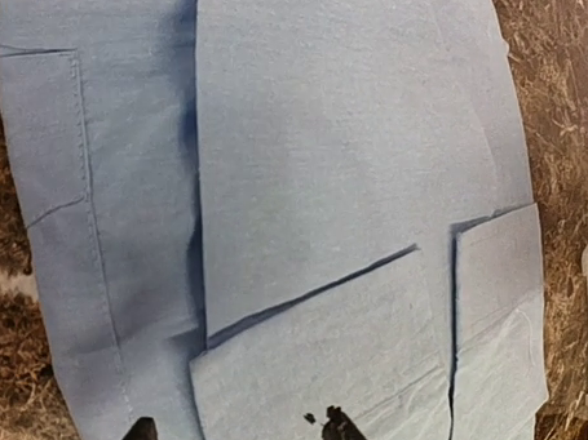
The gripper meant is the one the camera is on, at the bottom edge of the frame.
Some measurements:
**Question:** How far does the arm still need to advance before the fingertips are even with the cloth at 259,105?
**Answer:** approx. 0.083 m

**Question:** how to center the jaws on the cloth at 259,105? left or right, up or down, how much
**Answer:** right by 0.006 m, then up by 0.057 m

